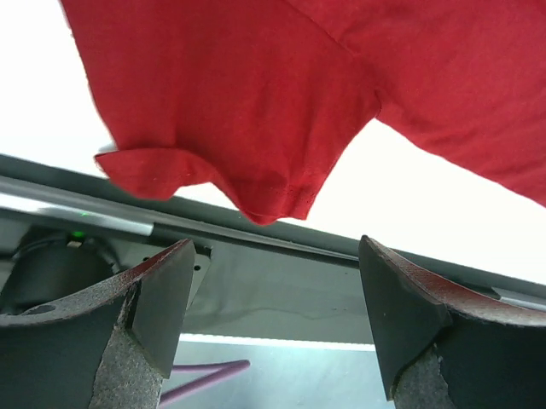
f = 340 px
[request] In terms of distance from the camera, does the spot at [206, 327] exceed the spot at [167, 179]?
[reply] yep
[request] For this image, is the camera closer to the spot at [467, 180] or not, when compared with the spot at [123, 377]?
[reply] nope
[request] Check whether the distance from the camera to the spot at [43, 353] is below 3 cm.
[reply] nope
[request] How far does the spot at [354, 222] lie from the point of view of this shot? Answer in centimetres.
[reply] 31.4 cm
